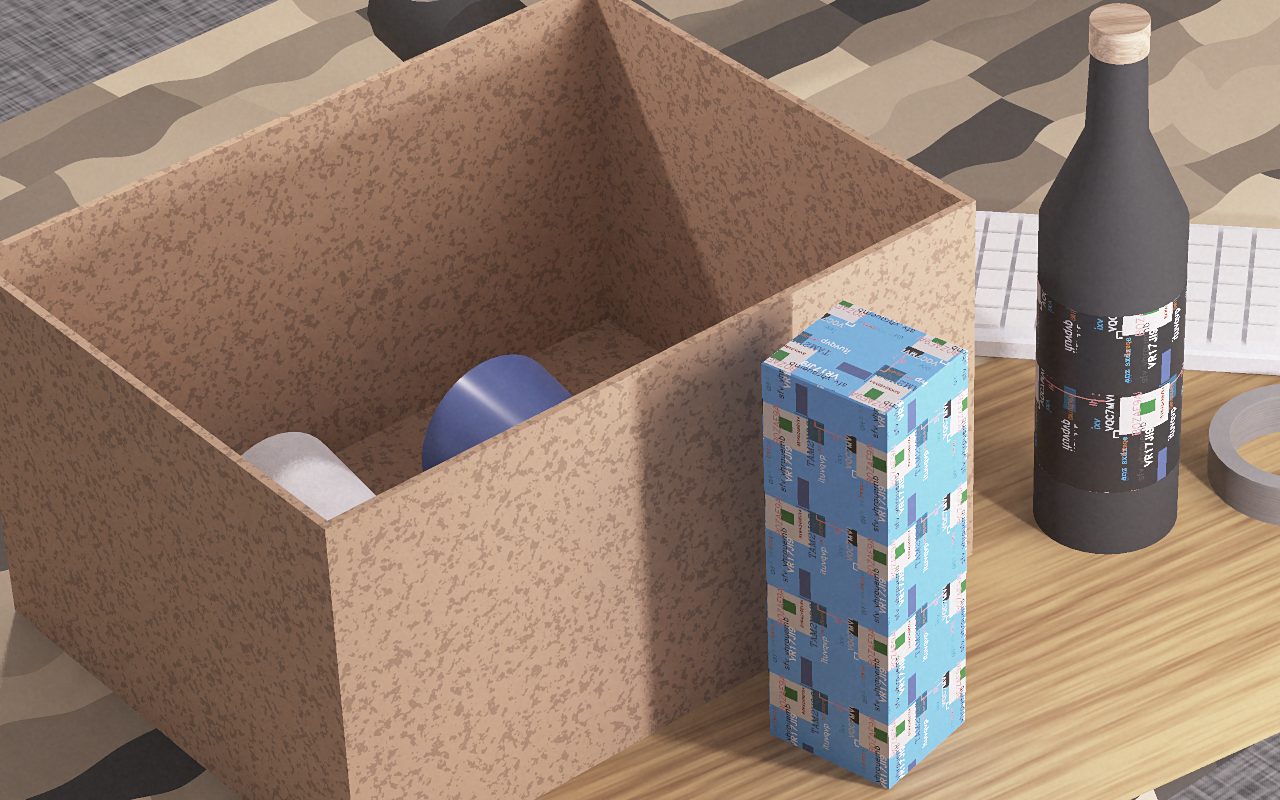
- range the spot at pixel (295, 494) to the bottle near (1111, 314) (meters): 0.42
- the bottle near (1111, 314) z distance from camera (meters): 2.25
- real distance the box near (866, 541) to the spot at pixel (48, 346) (meters): 0.41
